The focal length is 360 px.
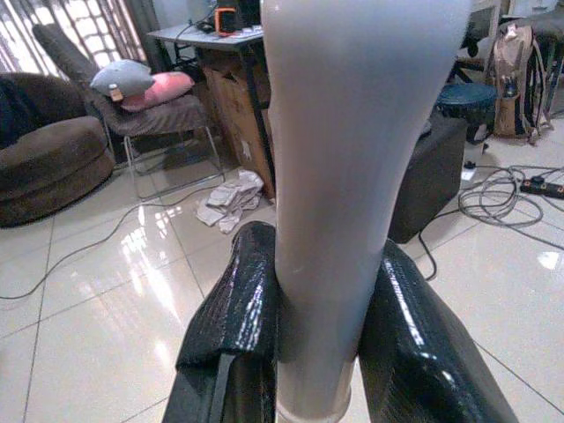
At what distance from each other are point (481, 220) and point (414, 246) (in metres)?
0.243

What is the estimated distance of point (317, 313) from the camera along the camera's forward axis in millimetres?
68

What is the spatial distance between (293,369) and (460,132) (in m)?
1.219

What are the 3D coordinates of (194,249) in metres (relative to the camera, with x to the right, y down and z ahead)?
(-0.328, 0.137, 1.308)

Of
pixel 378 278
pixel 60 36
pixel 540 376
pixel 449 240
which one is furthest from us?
pixel 60 36

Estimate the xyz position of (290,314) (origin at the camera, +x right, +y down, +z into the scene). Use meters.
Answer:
(0.001, 0.020, 0.071)

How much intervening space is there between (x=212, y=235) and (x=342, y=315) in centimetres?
132.4

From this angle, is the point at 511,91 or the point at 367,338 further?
the point at 511,91

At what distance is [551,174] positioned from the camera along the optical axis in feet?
4.120

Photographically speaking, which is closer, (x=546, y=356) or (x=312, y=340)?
(x=312, y=340)

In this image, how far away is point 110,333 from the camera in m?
1.056

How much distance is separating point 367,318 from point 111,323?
1.189 meters

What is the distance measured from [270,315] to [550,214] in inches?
52.61

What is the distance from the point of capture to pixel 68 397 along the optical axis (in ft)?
2.991

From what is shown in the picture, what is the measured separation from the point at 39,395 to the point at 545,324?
1280 millimetres

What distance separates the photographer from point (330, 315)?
0.223 feet

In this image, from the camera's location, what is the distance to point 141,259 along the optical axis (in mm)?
1316

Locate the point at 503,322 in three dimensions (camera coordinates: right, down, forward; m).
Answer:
(0.534, 0.266, 0.860)

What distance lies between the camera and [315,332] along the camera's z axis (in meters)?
0.071

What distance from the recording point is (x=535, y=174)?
1271 millimetres

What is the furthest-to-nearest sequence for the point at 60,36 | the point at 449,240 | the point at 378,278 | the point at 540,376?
the point at 60,36, the point at 449,240, the point at 540,376, the point at 378,278

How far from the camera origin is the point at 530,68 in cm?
137.7

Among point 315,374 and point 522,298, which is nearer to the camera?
point 315,374
